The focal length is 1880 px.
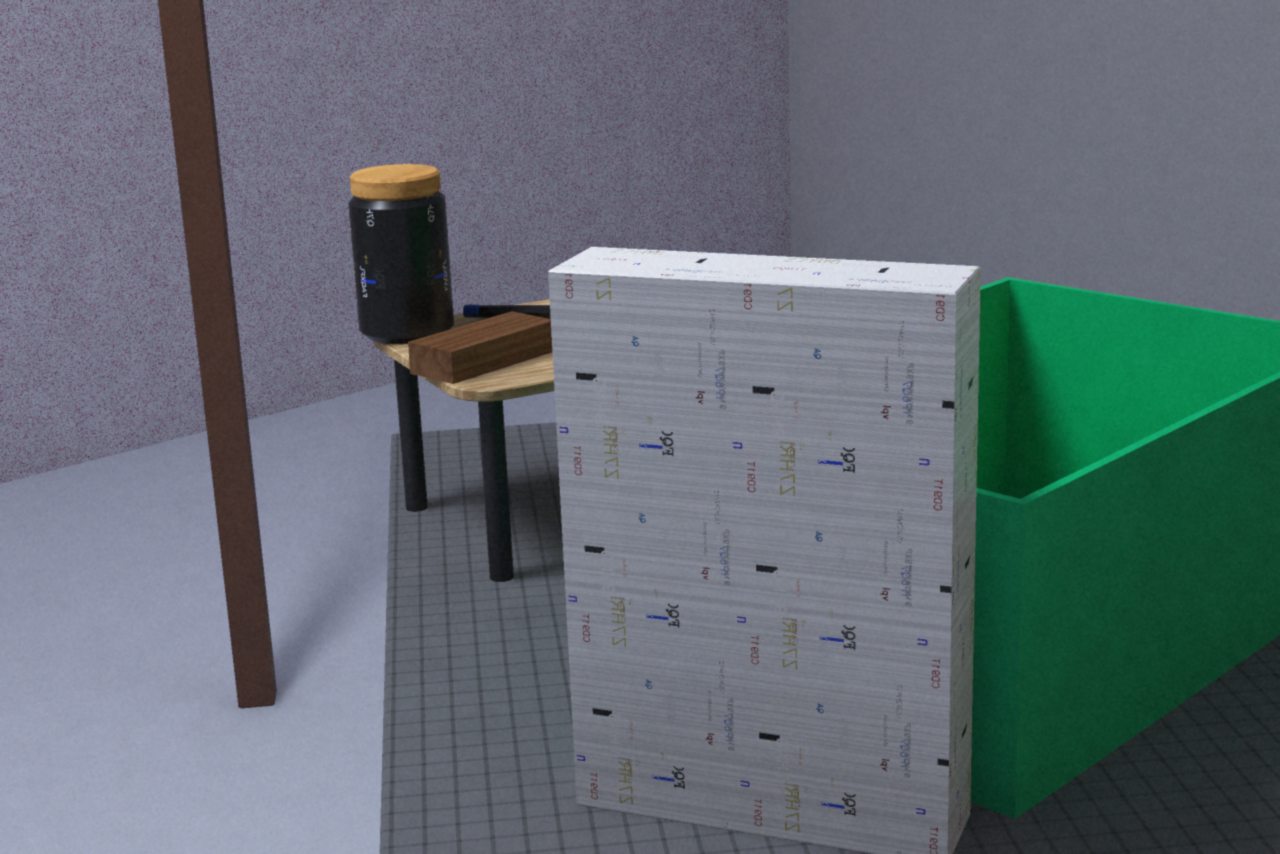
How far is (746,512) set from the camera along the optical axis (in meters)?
0.895

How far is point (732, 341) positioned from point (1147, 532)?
0.277 m

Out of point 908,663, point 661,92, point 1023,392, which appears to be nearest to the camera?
point 908,663

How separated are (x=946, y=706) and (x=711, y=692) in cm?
11.8

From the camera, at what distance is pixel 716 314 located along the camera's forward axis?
87.0 cm

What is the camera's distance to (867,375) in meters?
0.852

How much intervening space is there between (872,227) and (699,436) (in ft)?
13.339

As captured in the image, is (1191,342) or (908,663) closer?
(908,663)

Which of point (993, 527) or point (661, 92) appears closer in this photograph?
point (993, 527)

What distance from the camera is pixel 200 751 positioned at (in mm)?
2650

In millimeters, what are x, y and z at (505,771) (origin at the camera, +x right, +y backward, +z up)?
(-73, -1022, -187)

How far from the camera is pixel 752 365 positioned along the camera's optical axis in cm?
87.1

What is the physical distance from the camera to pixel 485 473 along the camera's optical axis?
4.115 ft

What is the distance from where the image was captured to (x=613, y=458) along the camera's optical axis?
0.913 metres

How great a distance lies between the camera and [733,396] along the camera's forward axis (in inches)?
34.62

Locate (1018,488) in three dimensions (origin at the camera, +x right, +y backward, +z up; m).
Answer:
(0.274, -1.365, -0.045)

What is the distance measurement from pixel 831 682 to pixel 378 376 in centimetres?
350.1
